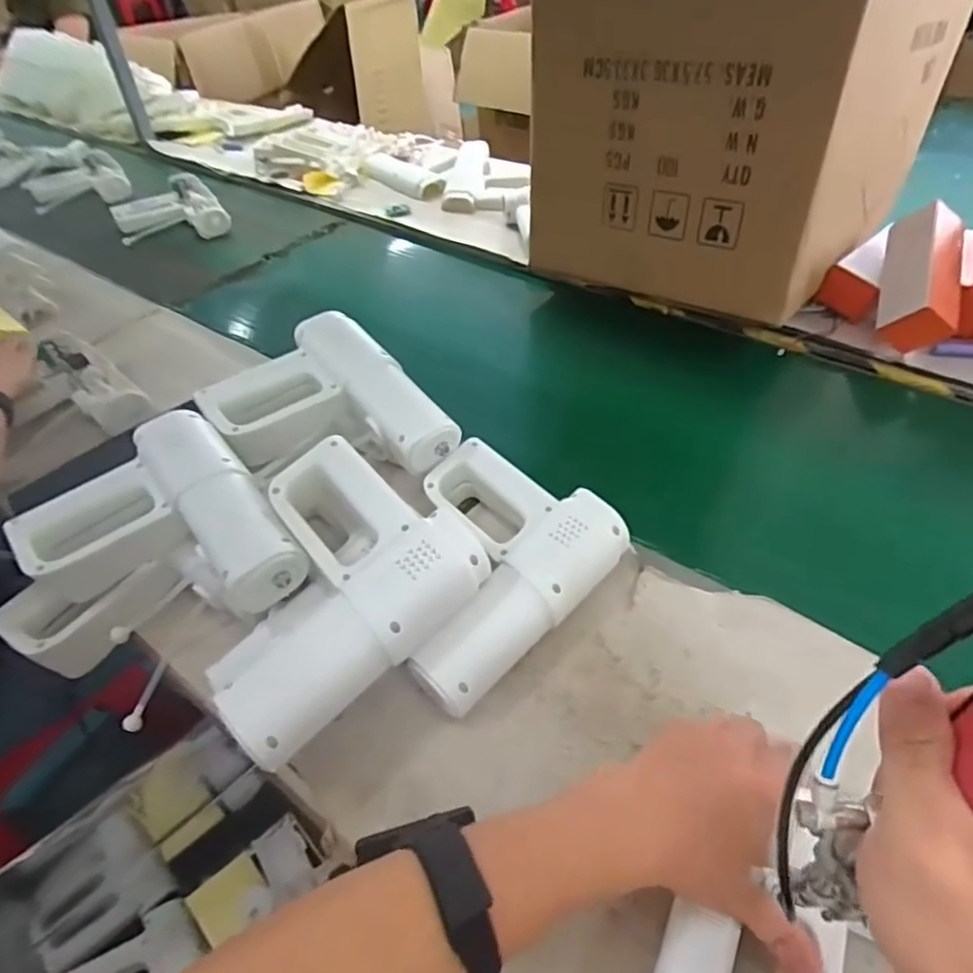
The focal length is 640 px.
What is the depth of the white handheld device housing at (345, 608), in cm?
49.2
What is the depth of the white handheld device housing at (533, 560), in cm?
56.1
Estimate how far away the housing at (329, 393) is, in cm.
63.0
